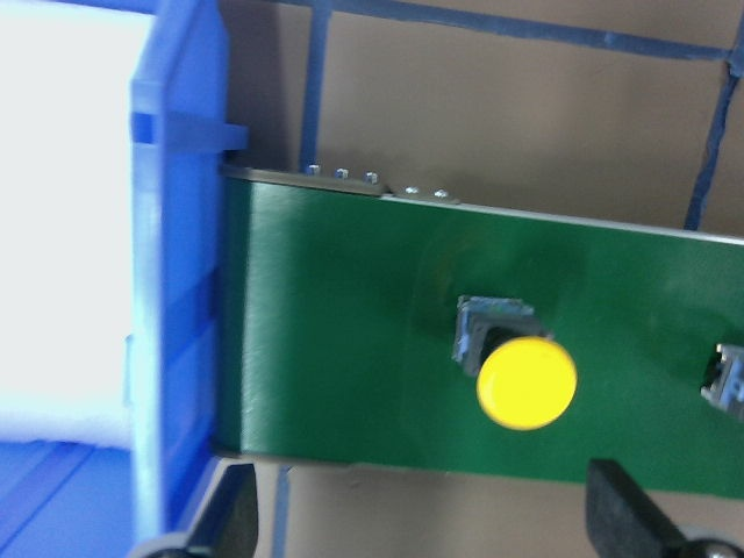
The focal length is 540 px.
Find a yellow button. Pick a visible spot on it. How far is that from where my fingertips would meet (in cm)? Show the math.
Where the fingertips would meet: pixel (416, 474), depth ≈ 16.0 cm
Yellow button: pixel (528, 377), depth ≈ 21.6 cm
Forward = object depth - fingertip depth = 21.6 - 16.0 = 5.6 cm
Right of the fingertips ≈ 4.9 cm
Down from the fingertips ≈ -1.9 cm
Total distance = √(forward² + right² + down²) = √(5.6² + 4.9² + (-1.9)²) = 7.7 cm
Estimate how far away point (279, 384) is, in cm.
28.4
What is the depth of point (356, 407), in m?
0.288
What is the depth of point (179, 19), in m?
0.204
